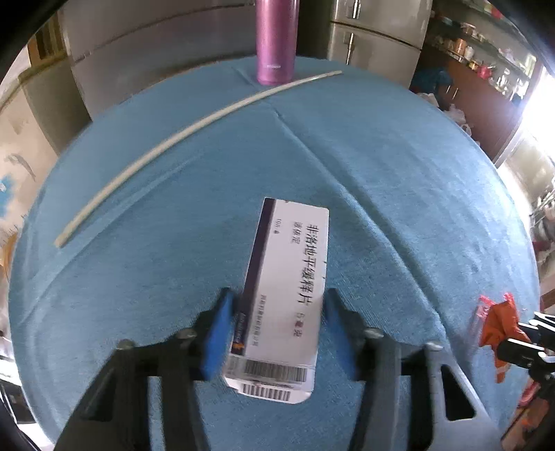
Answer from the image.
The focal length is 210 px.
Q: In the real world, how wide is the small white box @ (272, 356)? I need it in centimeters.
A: 4.4 centimeters
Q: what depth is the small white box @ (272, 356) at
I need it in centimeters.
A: Roughly 9.4 centimeters from the viewpoint.
